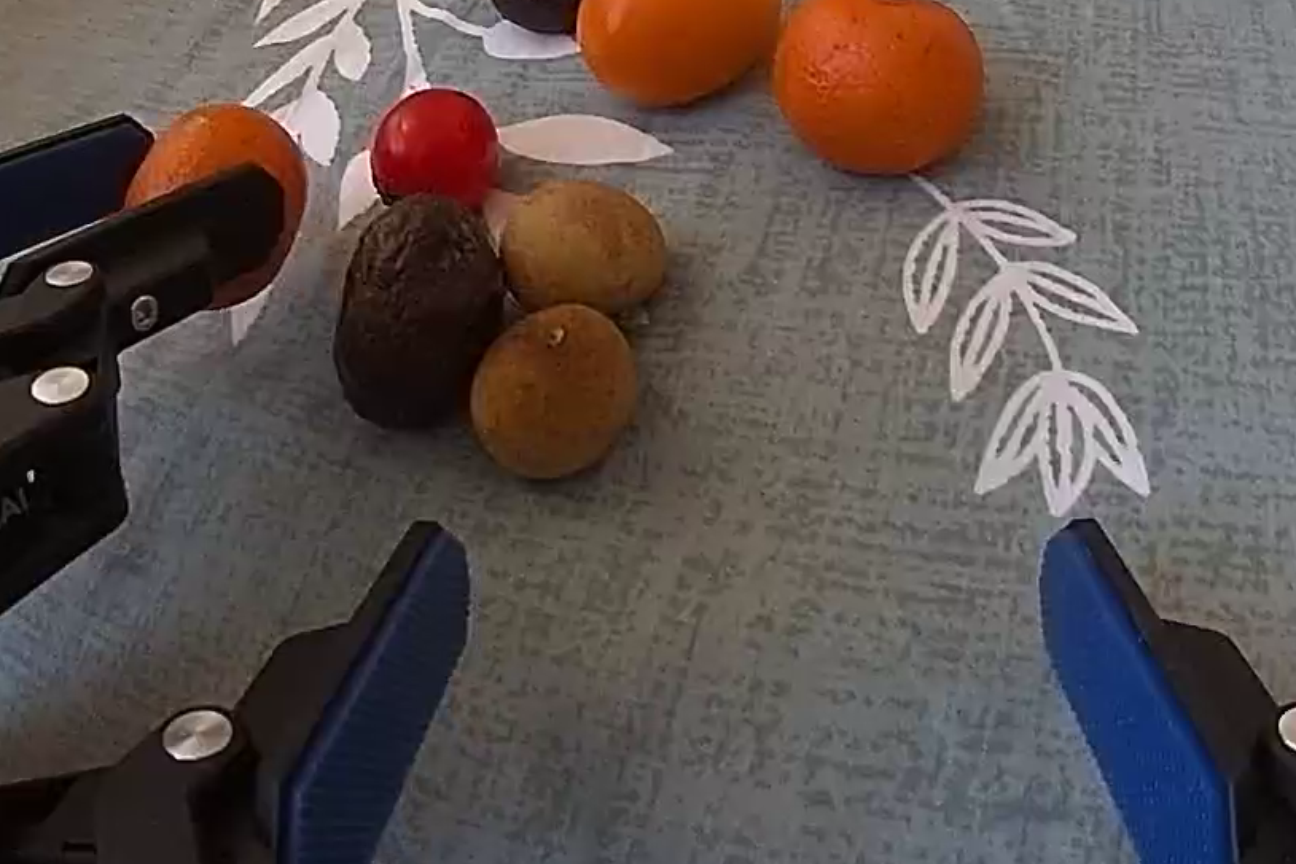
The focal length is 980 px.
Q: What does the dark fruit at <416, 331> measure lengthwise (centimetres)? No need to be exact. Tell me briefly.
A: It's about 4 cm long.
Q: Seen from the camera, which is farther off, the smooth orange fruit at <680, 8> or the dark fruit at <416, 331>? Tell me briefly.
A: The smooth orange fruit is the farther one.
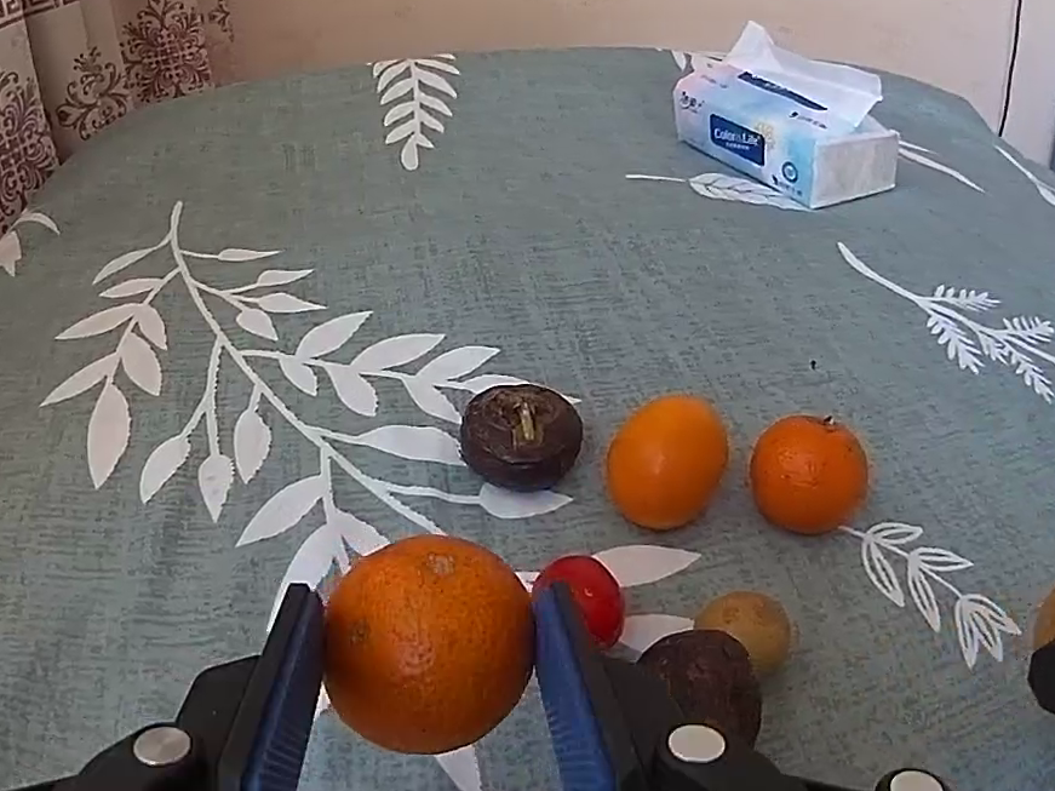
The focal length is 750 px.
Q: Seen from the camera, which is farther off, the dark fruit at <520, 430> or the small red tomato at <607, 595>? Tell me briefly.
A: The dark fruit is the farther one.
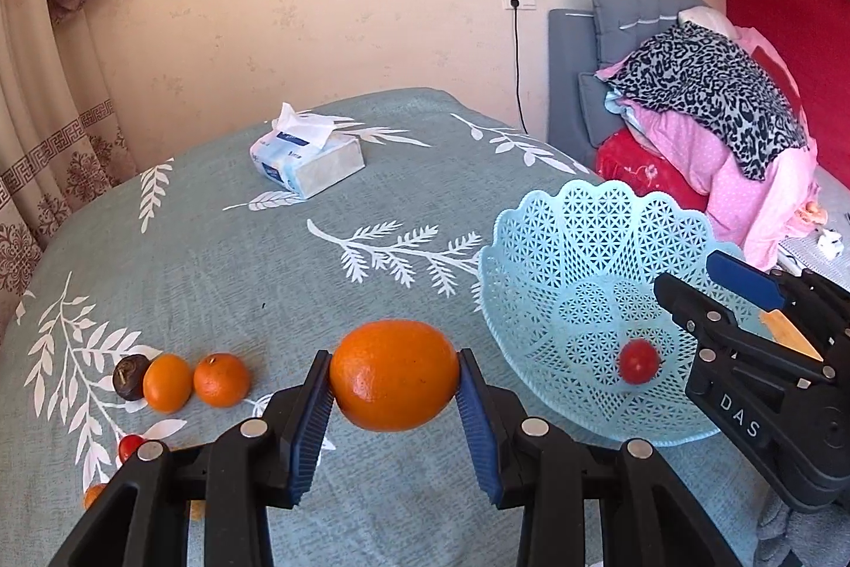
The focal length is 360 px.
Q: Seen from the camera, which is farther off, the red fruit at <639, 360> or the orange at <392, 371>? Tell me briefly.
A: The red fruit is the farther one.
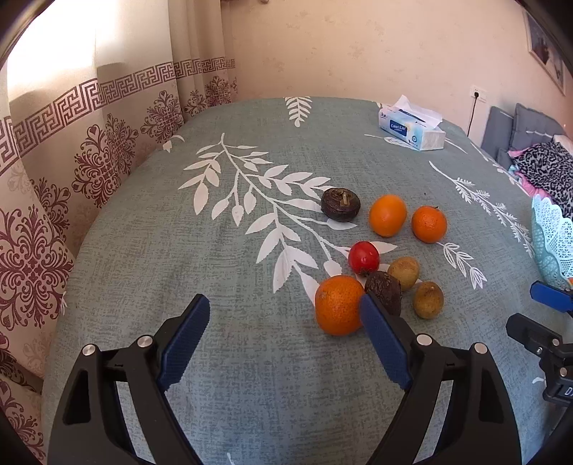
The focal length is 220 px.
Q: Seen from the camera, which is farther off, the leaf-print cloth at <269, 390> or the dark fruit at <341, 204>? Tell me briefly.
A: The dark fruit is the farther one.
